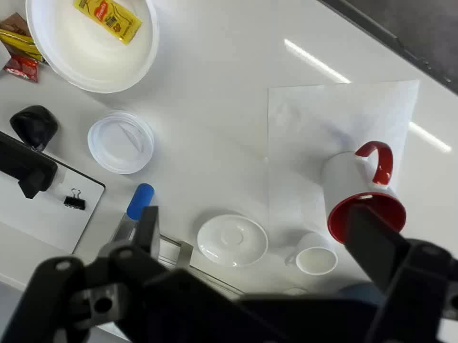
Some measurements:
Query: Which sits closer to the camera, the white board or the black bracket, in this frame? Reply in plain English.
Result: In the depth comparison of the white board and the black bracket, the closer one is the black bracket.
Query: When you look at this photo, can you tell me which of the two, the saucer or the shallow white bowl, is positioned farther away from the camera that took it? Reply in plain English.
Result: Between the saucer and the shallow white bowl, the one lying at greater depth is the saucer.
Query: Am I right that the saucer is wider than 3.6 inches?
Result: Yes
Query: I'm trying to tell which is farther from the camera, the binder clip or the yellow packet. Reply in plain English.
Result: Comparing the binder clip with the yellow packet, the object at greater depth is the binder clip.
